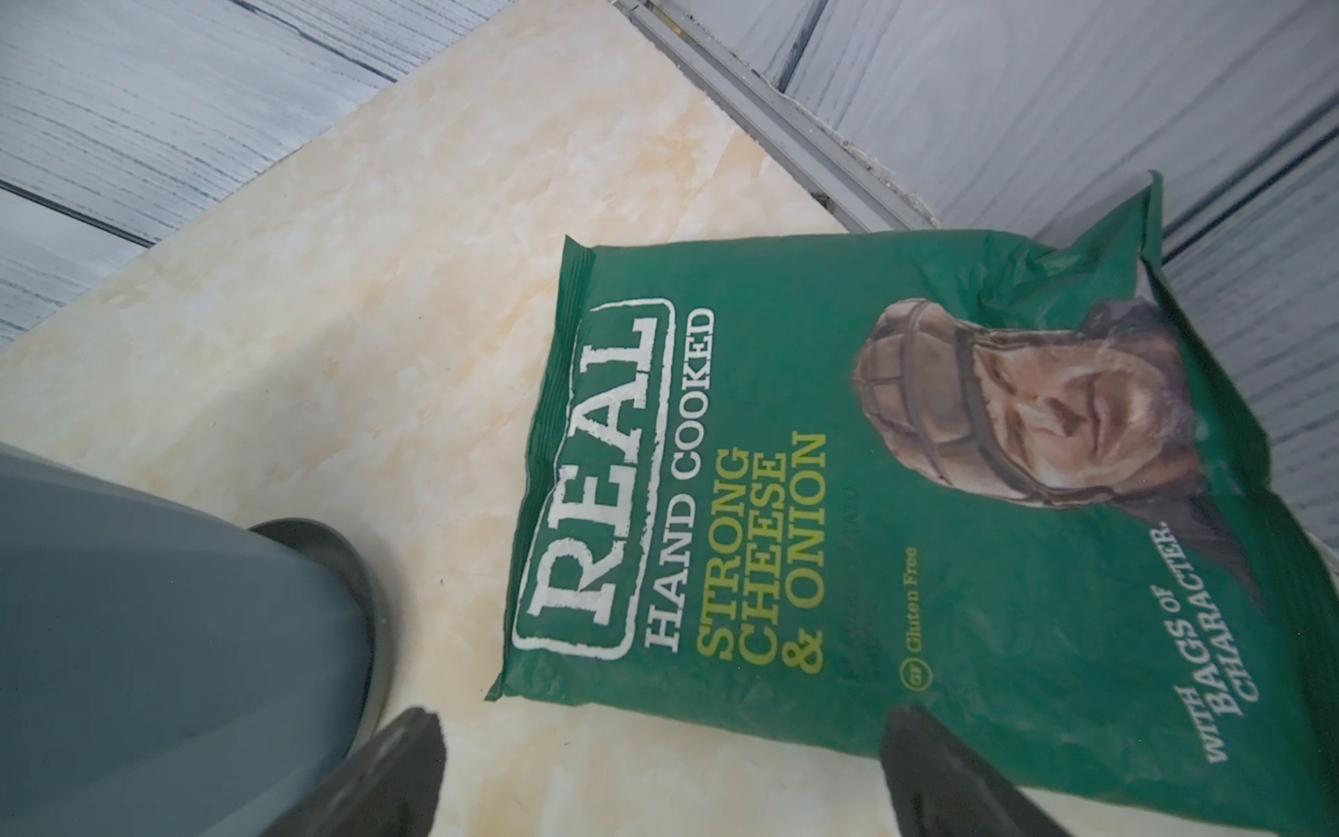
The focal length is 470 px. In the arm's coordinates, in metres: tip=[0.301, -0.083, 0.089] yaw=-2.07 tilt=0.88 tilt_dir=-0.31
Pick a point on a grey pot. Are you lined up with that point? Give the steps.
Grey pot: at (145, 637)
Spot straight below the gripper: (704, 694)
Gap right in the image: about -0.132 m
Gap up in the image: about 0.014 m
Image right, in the arm's axes = (cos(yaw), sin(yaw)) = (cos(-2.07), sin(-2.07)) = (-0.479, -0.878)
Image up, in the arm's axes = (-sin(yaw), cos(yaw)) = (0.878, -0.479)
Move = gap right * image right + gap up * image up = -0.132 * (-0.479, -0.878) + 0.014 * (0.878, -0.479) = (0.076, 0.109) m
New position = tip + move = (0.301, -0.083) + (0.076, 0.109) = (0.377, 0.026) m
Distance to move = sqrt(0.076^2 + 0.109^2) = 0.133 m
Lined up (within 0.02 m)? 0.133 >= 0.02, so no
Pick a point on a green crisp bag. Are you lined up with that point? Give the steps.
Green crisp bag: at (869, 471)
Spot straight below the gripper: (704, 694)
Gap right in the image: about 0.056 m
Gap up in the image: about 0.062 m
Image right, in the arm's axes = (cos(yaw), sin(yaw)) = (cos(-2.07), sin(-2.07)) = (-0.479, -0.878)
Image up, in the arm's axes = (-sin(yaw), cos(yaw)) = (0.878, -0.479)
Move = gap right * image right + gap up * image up = 0.056 * (-0.479, -0.878) + 0.062 * (0.878, -0.479) = (0.028, -0.079) m
New position = tip + move = (0.301, -0.083) + (0.028, -0.079) = (0.329, -0.162) m
Distance to move = sqrt(0.028^2 + (-0.079)^2) = 0.084 m
Lined up (within 0.02 m)? 0.084 >= 0.02, so no
